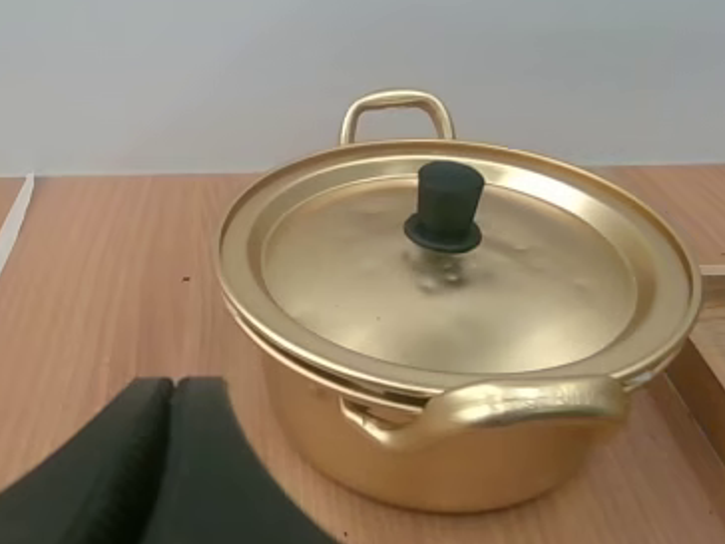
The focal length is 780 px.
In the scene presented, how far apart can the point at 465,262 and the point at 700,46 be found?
0.966 ft

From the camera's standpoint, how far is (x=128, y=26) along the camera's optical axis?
0.434m

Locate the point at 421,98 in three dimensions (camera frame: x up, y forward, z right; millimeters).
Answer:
(82, 369, 27)

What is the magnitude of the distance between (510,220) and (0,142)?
33.0 cm

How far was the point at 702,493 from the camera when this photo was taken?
0.991ft

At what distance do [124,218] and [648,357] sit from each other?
30.8 cm

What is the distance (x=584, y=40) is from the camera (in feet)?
1.554

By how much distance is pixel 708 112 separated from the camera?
0.510 m

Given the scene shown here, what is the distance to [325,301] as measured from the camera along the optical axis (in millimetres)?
265

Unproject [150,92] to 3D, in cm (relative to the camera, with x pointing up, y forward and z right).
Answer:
(11.0, 45.8, -12.9)

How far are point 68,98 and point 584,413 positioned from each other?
0.372 metres

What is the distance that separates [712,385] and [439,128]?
159 millimetres

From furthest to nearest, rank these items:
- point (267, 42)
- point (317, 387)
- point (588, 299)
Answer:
1. point (267, 42)
2. point (588, 299)
3. point (317, 387)

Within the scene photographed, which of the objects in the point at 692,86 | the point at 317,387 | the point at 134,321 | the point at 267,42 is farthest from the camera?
the point at 692,86

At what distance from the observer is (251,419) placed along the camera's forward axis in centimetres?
31.7

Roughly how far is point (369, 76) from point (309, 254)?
215mm

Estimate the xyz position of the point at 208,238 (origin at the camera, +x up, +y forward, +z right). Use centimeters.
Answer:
(1.9, 43.2, -8.8)

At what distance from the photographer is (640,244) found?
0.994ft

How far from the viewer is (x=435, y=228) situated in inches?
11.16

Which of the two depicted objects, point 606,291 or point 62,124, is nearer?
point 606,291

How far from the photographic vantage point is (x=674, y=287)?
0.913 ft

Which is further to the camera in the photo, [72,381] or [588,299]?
[72,381]

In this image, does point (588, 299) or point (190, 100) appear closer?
point (588, 299)
